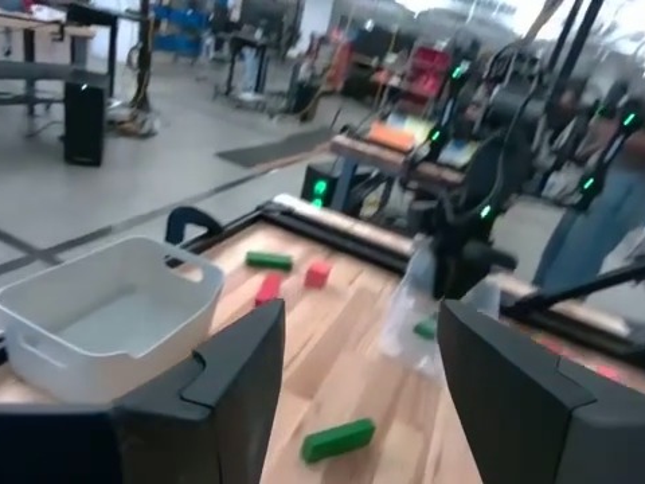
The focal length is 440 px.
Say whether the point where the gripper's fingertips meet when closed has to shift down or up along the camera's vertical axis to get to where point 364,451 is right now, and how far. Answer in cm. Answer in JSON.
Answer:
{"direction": "down", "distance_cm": 18.4}

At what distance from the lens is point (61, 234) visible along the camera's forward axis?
2.308 m

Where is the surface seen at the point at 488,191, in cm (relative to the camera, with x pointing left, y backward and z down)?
(-20.9, -54.2, -6.3)

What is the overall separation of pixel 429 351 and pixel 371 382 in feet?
0.279

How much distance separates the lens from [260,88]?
574.3cm

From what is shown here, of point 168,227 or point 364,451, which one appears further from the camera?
point 168,227

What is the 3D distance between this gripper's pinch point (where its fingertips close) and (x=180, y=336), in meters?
0.382

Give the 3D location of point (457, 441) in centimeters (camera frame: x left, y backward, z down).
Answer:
(-14.5, -46.1, 21.4)

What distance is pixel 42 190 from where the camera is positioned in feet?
8.940

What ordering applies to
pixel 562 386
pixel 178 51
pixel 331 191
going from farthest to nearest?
pixel 178 51
pixel 331 191
pixel 562 386

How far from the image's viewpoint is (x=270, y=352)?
3.35 inches

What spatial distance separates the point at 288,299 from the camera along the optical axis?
638 millimetres

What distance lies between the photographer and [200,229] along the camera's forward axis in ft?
2.479

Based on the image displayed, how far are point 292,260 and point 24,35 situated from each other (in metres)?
3.873

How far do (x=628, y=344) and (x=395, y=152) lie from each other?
1.306 metres

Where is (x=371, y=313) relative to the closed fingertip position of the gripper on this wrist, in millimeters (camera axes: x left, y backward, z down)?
(-62, -543, 88)

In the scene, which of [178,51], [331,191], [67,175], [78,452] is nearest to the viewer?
[78,452]

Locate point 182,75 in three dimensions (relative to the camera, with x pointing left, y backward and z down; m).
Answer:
(1.945, -6.066, -2.303)

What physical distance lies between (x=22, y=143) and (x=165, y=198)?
129.8 centimetres

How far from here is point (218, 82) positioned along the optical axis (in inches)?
237.89

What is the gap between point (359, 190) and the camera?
7.424ft

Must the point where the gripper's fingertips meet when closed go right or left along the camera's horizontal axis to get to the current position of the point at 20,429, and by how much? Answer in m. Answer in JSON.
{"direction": "left", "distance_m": 0.036}

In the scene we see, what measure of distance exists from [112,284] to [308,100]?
5194 millimetres

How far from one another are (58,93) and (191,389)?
15.253 ft

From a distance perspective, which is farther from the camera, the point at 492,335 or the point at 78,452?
the point at 492,335

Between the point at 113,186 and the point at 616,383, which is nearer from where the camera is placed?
the point at 616,383

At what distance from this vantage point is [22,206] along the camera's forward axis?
8.124 ft
